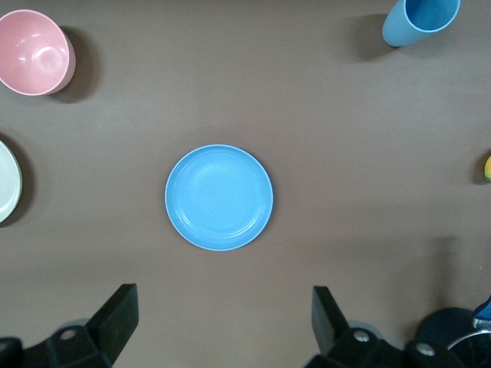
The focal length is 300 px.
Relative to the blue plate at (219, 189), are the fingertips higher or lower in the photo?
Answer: lower
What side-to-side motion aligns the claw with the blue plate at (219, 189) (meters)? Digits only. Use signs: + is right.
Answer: -0.039
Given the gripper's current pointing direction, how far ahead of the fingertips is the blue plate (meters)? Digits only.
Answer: 0.404
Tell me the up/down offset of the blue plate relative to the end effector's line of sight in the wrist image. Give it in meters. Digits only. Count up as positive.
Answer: 0.004
